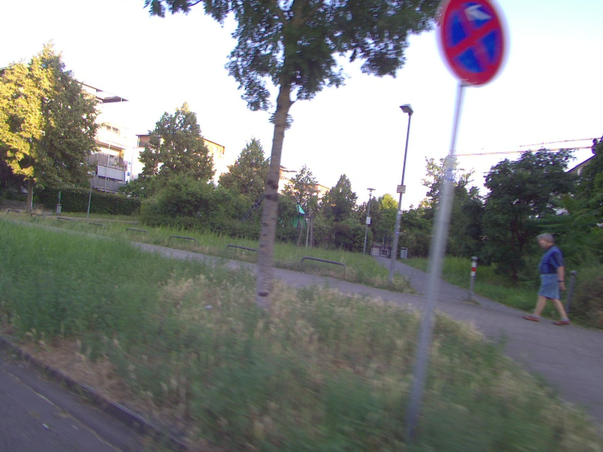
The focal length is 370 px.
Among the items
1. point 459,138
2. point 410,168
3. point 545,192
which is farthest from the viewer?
point 545,192

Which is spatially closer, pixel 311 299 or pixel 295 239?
pixel 311 299

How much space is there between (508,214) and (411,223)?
68.6 ft

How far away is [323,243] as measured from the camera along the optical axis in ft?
80.8

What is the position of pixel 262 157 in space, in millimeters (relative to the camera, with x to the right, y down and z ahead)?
(-4823, -8188, 46413)

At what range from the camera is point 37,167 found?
2439cm

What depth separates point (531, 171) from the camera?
12.3m

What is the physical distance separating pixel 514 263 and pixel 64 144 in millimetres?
26243

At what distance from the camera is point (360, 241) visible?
25.8m

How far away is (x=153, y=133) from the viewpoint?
112 ft

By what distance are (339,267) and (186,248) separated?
224 inches

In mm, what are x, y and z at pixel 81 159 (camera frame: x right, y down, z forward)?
(-16843, -4882, 28705)

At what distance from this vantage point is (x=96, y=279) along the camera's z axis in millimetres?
5796

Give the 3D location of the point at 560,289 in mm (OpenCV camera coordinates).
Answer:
(5031, 1184, 7189)

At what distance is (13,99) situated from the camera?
24239mm

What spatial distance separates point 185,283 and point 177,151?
32316 millimetres

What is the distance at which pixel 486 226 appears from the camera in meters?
14.4

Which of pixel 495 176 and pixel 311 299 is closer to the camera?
pixel 311 299

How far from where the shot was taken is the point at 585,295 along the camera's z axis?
802cm

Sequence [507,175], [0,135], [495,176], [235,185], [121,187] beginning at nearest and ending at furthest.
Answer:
[507,175], [495,176], [0,135], [235,185], [121,187]

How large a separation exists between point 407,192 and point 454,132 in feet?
23.7

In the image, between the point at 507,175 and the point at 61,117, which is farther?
the point at 61,117

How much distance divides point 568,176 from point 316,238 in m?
14.0
